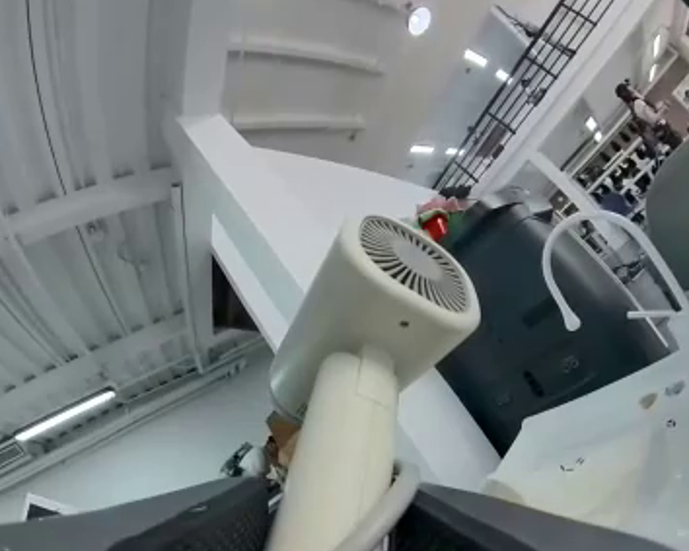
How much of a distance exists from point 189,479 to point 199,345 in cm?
185.0

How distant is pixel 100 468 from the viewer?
8.711ft

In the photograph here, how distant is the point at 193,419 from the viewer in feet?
11.490

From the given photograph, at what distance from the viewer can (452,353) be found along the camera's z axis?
910mm

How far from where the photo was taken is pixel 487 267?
2.579 feet

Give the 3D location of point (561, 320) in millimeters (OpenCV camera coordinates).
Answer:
(556, 93, 657)

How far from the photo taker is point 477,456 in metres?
0.737

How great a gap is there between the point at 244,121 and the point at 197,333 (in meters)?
3.195

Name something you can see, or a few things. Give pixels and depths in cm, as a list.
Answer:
- hair dryer (370,318): 9.9 cm

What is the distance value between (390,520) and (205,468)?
431.9 centimetres

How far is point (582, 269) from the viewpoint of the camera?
66.4cm

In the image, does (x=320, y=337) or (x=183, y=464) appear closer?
(x=320, y=337)

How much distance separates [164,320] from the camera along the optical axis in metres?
2.877

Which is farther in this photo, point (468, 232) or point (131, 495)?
point (131, 495)

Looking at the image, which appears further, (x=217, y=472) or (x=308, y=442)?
(x=217, y=472)

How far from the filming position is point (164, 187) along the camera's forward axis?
1.676 meters

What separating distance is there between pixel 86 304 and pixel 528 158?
6483 millimetres

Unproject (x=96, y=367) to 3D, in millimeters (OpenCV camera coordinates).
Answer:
(-2549, 827, 2350)
